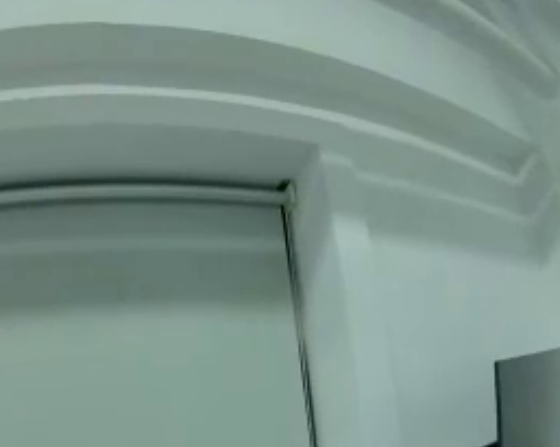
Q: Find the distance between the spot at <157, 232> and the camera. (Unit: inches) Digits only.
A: 33.1
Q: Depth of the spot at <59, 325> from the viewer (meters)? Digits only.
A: 0.651
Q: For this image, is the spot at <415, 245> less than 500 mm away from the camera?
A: No.
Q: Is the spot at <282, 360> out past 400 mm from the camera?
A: Yes.
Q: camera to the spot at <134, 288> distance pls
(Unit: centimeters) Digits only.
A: 74.9
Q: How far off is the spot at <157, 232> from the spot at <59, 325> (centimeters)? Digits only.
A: 33.2
